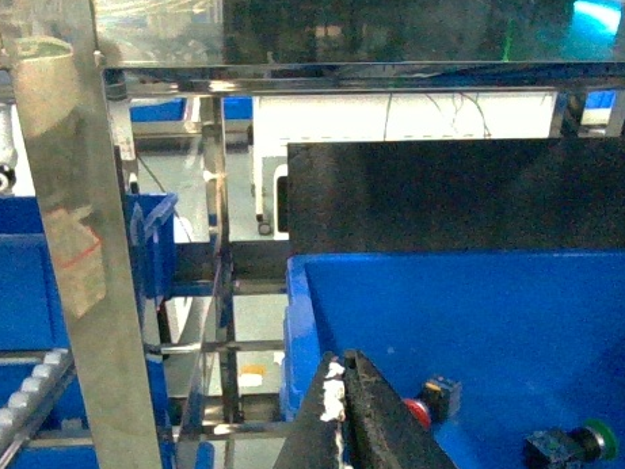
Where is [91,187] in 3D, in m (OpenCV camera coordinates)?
(-0.093, -0.020, 0.226)

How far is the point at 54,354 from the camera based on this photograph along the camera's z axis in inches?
28.68

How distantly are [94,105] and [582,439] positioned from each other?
490mm

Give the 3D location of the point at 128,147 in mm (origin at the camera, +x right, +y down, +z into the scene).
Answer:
(-89, -43, 263)

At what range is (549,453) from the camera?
47.6 centimetres

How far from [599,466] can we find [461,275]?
0.21m

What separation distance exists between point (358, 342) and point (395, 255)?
0.320ft

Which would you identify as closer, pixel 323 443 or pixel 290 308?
pixel 323 443

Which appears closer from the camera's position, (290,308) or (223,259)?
(290,308)

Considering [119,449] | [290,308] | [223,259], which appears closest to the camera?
[119,449]

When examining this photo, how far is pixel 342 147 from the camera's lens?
527mm

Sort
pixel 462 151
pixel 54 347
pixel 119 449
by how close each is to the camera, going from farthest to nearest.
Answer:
pixel 54 347
pixel 462 151
pixel 119 449

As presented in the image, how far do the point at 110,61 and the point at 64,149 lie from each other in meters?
0.04

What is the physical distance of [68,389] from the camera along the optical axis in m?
0.80

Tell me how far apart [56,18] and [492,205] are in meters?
0.45

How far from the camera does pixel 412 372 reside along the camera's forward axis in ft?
1.90

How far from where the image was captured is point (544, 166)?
1.787 feet

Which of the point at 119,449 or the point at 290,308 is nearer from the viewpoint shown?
the point at 119,449

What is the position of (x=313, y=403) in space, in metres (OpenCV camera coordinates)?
(0.000, 0.025, 0.081)

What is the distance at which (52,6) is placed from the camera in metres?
0.20

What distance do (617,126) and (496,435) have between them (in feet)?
2.23

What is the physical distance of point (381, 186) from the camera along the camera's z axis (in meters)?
0.54

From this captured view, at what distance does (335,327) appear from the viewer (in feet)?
1.82
